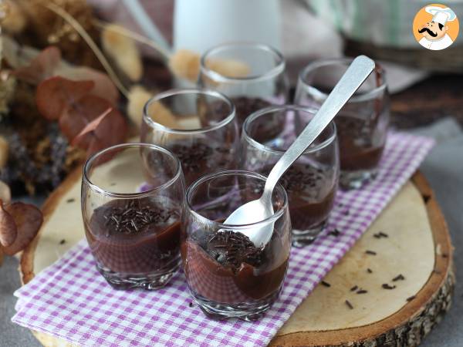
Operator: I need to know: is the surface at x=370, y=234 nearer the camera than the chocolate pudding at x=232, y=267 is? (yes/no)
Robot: no
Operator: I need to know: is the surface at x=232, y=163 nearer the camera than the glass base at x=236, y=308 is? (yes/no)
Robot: no
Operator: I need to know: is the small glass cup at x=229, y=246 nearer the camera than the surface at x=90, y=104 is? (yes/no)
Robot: yes
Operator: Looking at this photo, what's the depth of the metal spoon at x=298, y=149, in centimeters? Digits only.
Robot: 60.7
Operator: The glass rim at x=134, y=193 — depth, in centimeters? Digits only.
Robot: 58.5
